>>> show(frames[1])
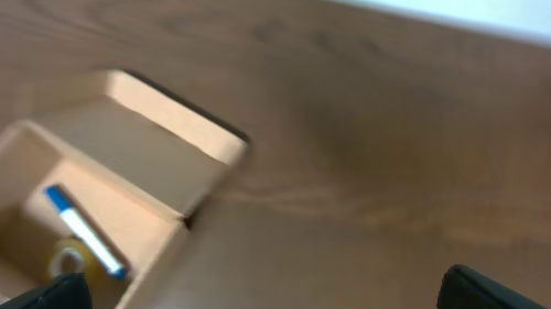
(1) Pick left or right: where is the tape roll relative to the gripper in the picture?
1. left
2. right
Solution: 1.
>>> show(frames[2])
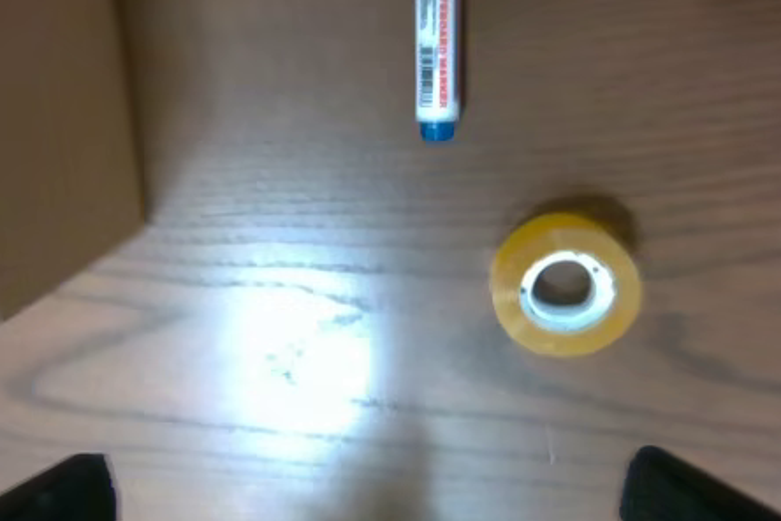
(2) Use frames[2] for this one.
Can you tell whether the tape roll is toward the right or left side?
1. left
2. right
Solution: 2.
